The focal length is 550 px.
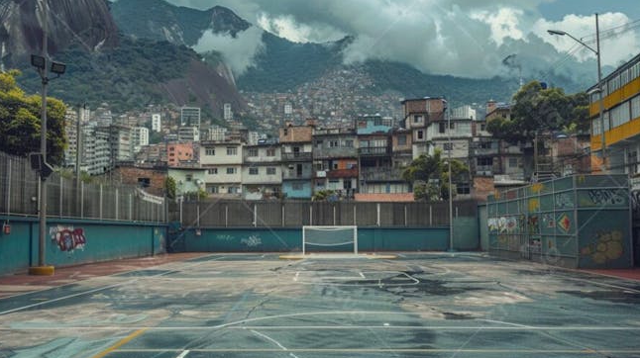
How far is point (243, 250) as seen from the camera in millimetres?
52836

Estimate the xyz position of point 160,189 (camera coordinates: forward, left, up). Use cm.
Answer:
(7603, 2216, -146)

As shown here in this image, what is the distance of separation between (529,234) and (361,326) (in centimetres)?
2659

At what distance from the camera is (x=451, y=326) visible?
11.4 metres

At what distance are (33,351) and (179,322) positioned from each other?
3.34 metres

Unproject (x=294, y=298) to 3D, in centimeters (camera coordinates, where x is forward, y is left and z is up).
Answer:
(1620, 75, -355)

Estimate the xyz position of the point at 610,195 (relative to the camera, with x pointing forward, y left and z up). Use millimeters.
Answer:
(27661, -14825, -837)

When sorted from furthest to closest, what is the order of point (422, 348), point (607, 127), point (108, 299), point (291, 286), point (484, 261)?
point (607, 127)
point (484, 261)
point (291, 286)
point (108, 299)
point (422, 348)

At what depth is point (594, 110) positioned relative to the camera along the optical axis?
51.7 meters

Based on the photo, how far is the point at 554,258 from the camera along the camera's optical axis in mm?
30606

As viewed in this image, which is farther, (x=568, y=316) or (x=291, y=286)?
(x=291, y=286)

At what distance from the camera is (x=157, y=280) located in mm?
22788

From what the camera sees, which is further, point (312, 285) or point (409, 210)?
point (409, 210)

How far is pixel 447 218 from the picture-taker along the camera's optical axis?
5344 cm

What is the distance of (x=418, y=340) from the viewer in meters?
10.00

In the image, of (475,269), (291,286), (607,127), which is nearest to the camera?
(291,286)

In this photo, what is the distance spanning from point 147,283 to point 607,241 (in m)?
22.3

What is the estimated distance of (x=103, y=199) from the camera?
3651cm

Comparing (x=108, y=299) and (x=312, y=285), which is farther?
(x=312, y=285)

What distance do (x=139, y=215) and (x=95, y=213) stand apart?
8111 millimetres

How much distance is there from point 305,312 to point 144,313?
13.1 ft

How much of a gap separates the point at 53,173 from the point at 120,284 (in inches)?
508

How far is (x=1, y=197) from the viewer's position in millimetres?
24927
